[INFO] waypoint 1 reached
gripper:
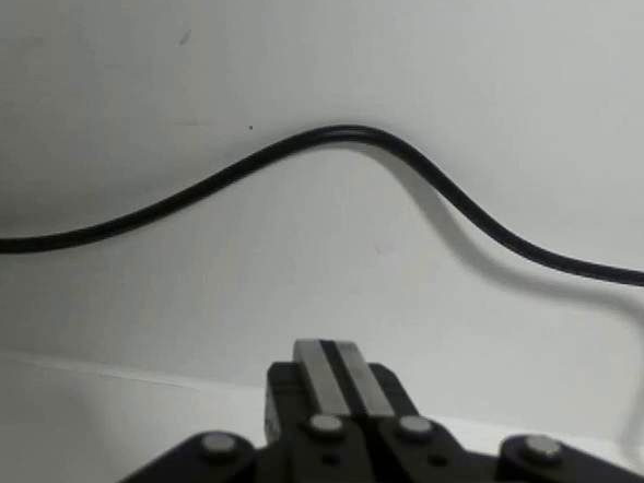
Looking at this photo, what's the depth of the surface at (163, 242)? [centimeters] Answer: 32.8 centimetres
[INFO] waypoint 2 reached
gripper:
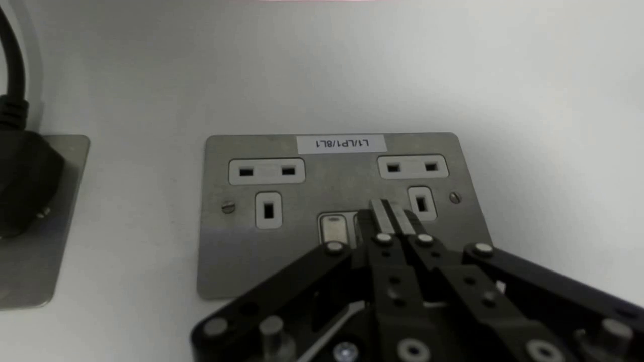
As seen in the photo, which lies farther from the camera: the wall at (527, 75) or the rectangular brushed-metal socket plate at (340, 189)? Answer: the wall
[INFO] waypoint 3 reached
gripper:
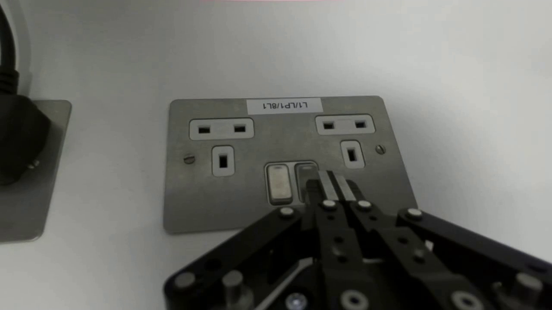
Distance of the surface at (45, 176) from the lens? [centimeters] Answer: 16.3 centimetres
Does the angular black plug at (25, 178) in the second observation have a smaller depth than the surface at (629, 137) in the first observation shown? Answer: yes
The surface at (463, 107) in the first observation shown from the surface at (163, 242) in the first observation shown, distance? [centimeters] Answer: 13.5 centimetres
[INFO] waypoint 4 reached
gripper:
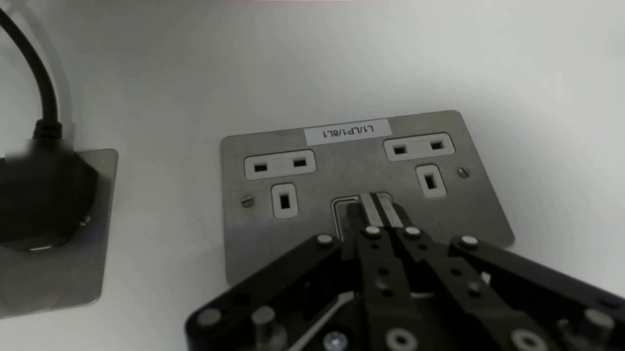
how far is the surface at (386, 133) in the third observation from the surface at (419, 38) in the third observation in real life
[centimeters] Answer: 10.2 centimetres
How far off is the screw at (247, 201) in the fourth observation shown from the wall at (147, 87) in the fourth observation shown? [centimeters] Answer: 10.6 centimetres
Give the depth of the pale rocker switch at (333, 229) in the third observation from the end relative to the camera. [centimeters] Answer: 17.3 centimetres
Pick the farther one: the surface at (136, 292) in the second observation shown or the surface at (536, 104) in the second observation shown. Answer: the surface at (536, 104) in the second observation shown
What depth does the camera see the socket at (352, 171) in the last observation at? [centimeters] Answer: 18.8 centimetres
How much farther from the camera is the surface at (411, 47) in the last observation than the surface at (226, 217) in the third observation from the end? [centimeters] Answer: 6.1 centimetres
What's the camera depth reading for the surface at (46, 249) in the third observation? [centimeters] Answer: 14.8 centimetres
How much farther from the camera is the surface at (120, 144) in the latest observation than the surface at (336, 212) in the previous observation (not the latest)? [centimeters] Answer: 7.7 centimetres
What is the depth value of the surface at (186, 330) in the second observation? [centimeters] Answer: 14.7 centimetres
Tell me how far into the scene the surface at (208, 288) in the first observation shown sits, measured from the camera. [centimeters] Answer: 35.0 centimetres
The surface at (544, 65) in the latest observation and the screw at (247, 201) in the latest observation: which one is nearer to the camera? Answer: the screw at (247, 201) in the latest observation
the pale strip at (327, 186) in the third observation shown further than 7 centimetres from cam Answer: yes
